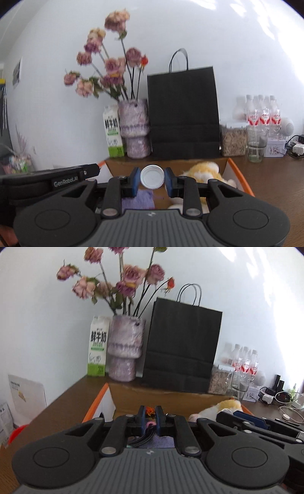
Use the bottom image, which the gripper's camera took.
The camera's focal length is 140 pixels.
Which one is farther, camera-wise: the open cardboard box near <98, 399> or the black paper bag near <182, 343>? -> black paper bag
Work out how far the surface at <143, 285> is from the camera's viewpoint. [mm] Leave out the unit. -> 426
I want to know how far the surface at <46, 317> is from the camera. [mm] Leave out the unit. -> 546
